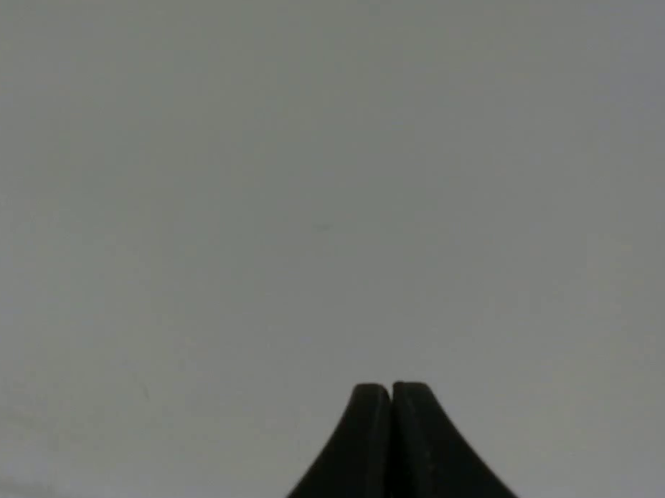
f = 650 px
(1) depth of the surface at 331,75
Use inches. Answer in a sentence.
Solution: The surface at 331,75 sits 14.0 in from the camera.
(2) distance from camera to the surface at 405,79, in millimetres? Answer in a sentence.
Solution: The distance between the lens and the surface at 405,79 is 351 mm.
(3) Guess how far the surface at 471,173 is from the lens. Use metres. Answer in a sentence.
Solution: The z-distance from the camera to the surface at 471,173 is 0.355 m.
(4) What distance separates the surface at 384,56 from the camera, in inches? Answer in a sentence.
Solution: The camera sees the surface at 384,56 at a depth of 13.8 in.
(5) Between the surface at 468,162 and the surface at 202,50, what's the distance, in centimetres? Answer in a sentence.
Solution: The surface at 468,162 and the surface at 202,50 sit about 15.7 cm from each other.
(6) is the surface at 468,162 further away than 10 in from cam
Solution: Yes.
